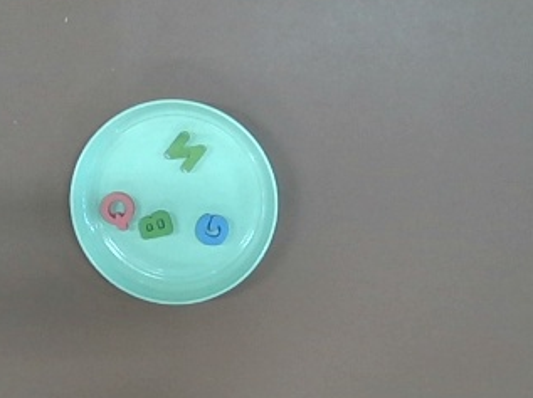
### need width of the pale green plate at [249, 173]
Answer in a sentence.
The breadth of the pale green plate at [249, 173] is about 199 mm.

### What is the depth value of the pale green plate at [249, 173]? Answer in a sentence.
Measured from the camera, the pale green plate at [249, 173] is 629 mm away.

